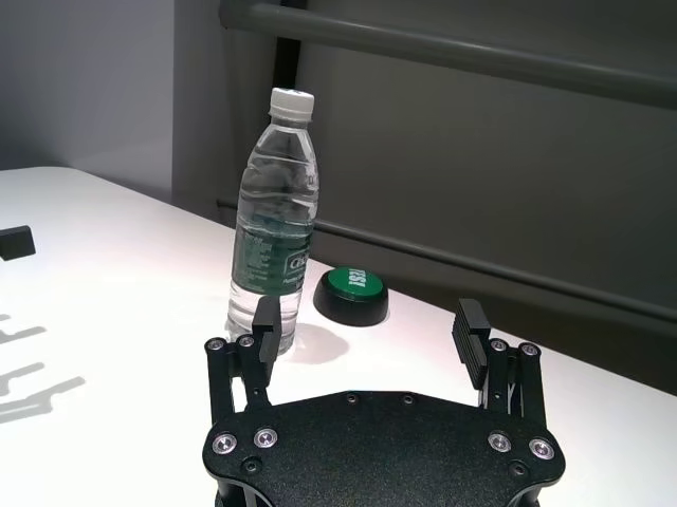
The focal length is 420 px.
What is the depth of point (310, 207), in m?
0.316
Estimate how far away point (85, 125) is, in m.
0.683
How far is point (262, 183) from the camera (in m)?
0.293
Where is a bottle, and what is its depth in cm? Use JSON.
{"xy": [280, 185], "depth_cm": 29.4}
